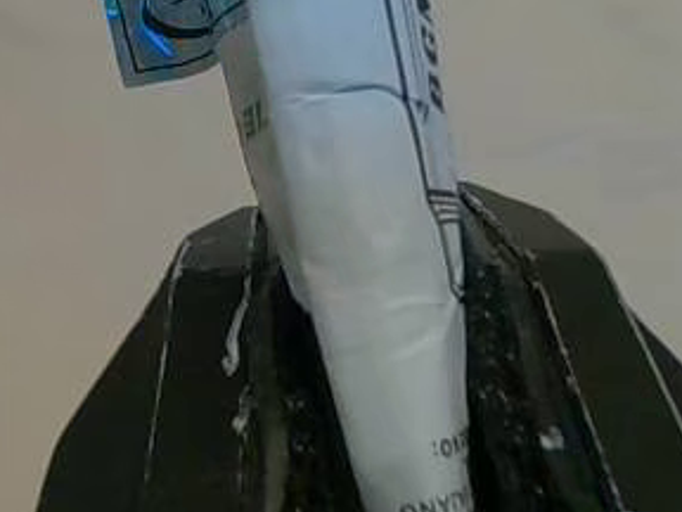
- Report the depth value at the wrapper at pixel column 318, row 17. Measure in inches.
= 2.5
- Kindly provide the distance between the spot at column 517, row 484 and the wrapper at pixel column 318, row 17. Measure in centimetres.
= 3.3
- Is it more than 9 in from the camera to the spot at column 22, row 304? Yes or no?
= Yes
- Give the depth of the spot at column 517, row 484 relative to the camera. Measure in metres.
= 0.065
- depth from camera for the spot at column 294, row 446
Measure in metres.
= 0.065
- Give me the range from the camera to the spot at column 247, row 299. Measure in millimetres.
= 73
